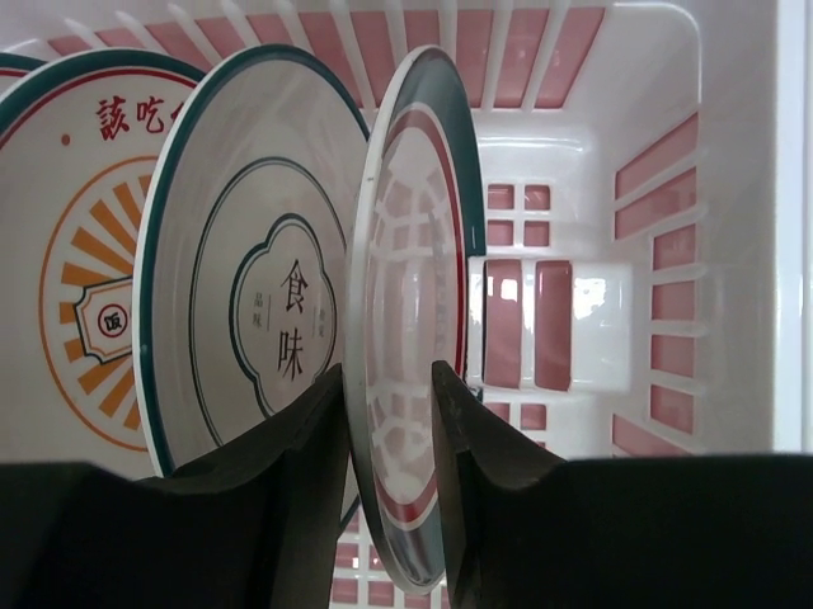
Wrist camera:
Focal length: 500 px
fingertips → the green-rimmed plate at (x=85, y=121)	12 cm
